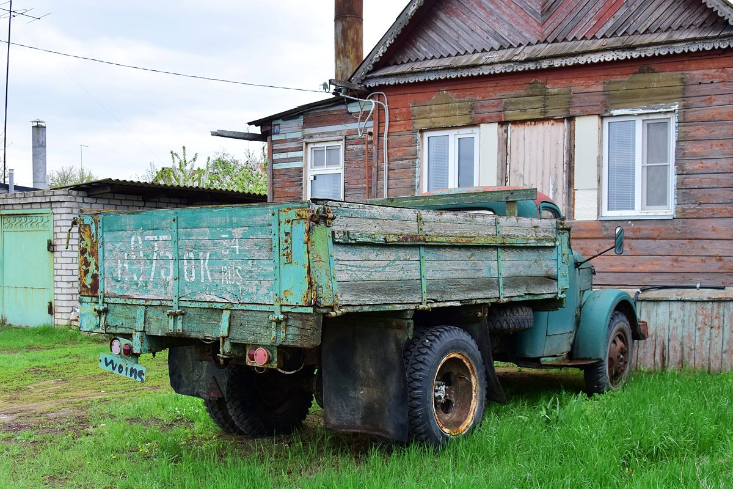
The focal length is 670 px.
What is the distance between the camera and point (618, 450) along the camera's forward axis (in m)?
4.33

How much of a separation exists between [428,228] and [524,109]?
6.23m

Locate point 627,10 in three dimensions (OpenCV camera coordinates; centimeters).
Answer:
(371, -334, 952)

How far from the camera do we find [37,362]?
9.41 metres

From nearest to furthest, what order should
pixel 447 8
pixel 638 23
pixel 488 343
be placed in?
pixel 488 343, pixel 638 23, pixel 447 8

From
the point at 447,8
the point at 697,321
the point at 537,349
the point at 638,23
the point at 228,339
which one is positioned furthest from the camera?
the point at 447,8

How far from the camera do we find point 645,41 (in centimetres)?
911

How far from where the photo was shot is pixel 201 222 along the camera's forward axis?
418 cm

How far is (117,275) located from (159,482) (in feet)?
4.67

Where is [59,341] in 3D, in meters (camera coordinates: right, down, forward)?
(-5.26, 1.67, 11.45)

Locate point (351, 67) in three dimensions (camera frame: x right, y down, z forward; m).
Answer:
(-0.33, -3.95, 14.89)

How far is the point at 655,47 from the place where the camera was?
903 centimetres

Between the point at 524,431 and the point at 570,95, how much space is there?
6.29 metres

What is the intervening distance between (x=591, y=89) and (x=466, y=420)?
6.45m

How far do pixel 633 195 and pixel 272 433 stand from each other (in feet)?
20.7

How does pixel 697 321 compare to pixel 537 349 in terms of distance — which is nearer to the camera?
pixel 537 349

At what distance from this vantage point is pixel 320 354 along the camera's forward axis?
445 cm

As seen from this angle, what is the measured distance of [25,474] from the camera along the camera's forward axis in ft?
14.5

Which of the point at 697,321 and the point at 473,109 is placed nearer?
the point at 697,321

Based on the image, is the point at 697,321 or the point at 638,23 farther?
the point at 638,23

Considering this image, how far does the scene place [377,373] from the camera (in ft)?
14.0

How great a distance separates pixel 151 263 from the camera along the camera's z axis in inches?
174

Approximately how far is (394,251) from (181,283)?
1.37 metres
